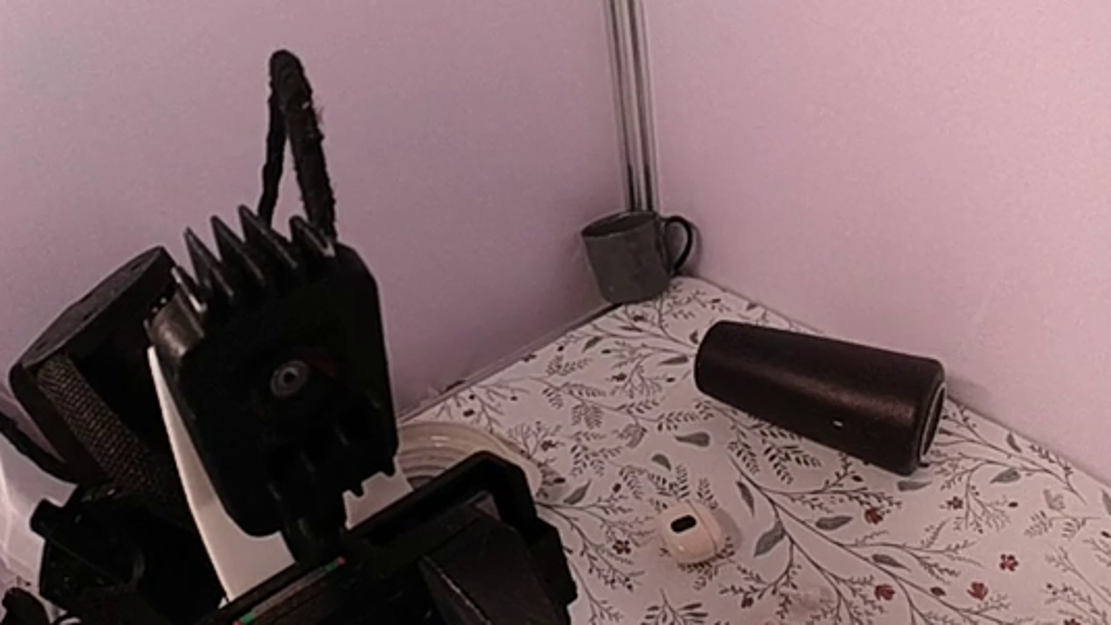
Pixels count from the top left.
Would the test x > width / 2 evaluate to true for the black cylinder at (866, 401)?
yes

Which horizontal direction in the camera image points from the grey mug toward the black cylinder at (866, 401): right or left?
right

